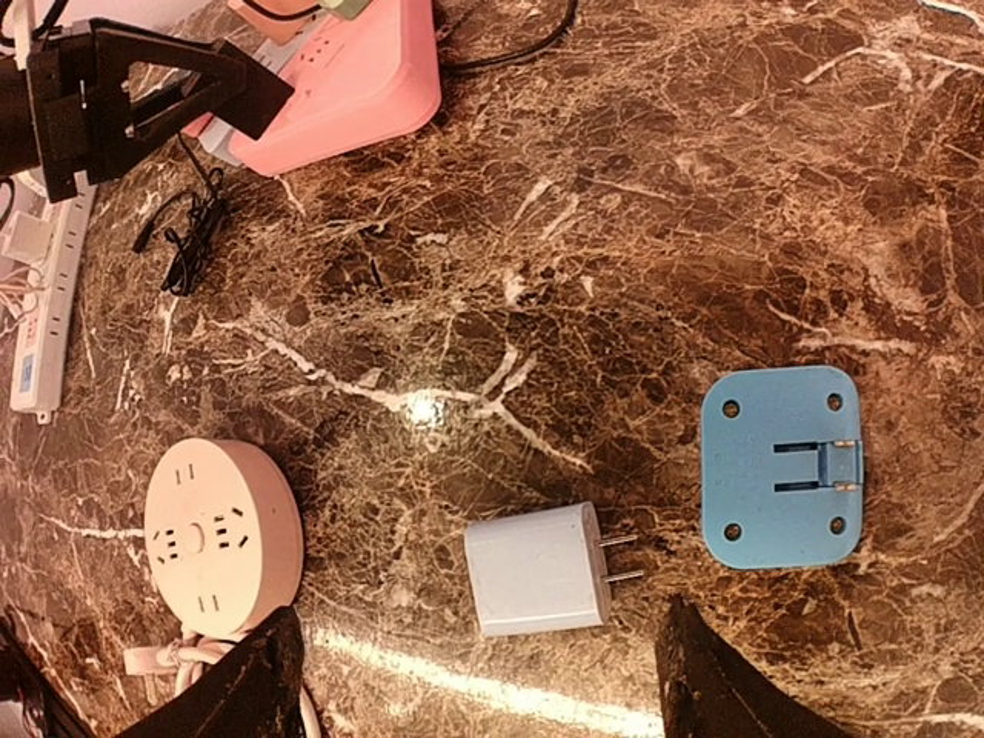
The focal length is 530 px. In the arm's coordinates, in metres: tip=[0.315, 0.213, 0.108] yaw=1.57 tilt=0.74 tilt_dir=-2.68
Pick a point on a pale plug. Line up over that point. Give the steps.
Pale plug: at (538, 574)
Where the gripper would land: (564, 573)
Gap right in the image ≈ -0.008 m
Gap up in the image ≈ -0.001 m
Image right, in the arm's axes = (cos(yaw), sin(yaw)) = (cos(1.57), sin(1.57)) = (0.001, 1.000)
Image up, in the arm's axes = (-sin(yaw), cos(yaw)) = (-1.000, 0.001)
Move = gap right × image right + gap up × image up = -0.008 × (0.001, 1.000) + (-0.001) × (-1.000, 0.001) = (0.001, -0.008) m
Goal = tip + move = (0.315, 0.213) + (0.001, -0.008) = (0.316, 0.205) m
Distance to move = √(0.001² + (-0.008)²) = 0.008 m
Lined up to begin with (within 0.02 m)? 0.008 < 0.02, so yes
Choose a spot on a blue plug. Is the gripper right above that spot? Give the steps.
Blue plug: at (781, 466)
Where the gripper would land: (564, 573)
Gap right in the image ≈ 0.071 m
Gap up in the image ≈ 0.031 m
Image right, in the arm's axes = (cos(yaw), sin(yaw)) = (cos(1.57), sin(1.57)) = (0.001, 1.000)
Image up, in the arm's axes = (-sin(yaw), cos(yaw)) = (-1.000, 0.001)
Move = gap right × image right + gap up × image up = 0.071 × (0.001, 1.000) + 0.031 × (-1.000, 0.001) = (-0.031, 0.071) m
Goal = tip + move = (0.315, 0.213) + (-0.031, 0.071) = (0.284, 0.284) m
Distance to move = √((-0.031)² + 0.071²) = 0.077 m
Lined up (within 0.02 m)? 0.077 ≥ 0.02, so no
